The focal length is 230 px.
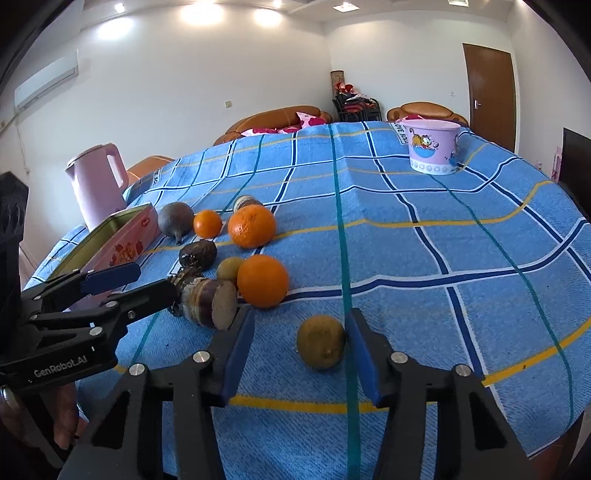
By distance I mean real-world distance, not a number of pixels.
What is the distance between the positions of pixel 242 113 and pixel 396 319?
10.277ft

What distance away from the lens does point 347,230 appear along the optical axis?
0.667 feet

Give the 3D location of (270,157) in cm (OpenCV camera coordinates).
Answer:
(-5.7, -20.0, 43.4)

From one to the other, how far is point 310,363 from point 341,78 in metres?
4.821

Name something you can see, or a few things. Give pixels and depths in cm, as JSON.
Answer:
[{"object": "small brown fruit", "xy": [320, 342], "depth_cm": 10.4}]

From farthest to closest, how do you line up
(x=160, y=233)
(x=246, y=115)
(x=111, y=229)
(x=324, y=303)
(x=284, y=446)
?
(x=246, y=115) > (x=111, y=229) > (x=160, y=233) > (x=324, y=303) > (x=284, y=446)

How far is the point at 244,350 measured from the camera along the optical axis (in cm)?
9.2

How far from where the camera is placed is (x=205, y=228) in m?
0.238

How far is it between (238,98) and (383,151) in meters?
2.858

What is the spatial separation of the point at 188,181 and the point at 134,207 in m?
0.187

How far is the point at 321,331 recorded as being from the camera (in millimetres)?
107

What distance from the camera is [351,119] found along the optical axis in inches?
130.69

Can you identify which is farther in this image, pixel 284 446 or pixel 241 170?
pixel 241 170

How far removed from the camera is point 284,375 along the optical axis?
0.364 feet

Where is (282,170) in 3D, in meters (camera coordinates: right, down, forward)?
(-0.029, -0.157, 0.403)

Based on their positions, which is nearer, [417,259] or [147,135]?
[417,259]

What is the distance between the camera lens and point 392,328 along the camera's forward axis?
0.120 m

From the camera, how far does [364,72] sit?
3.041 meters
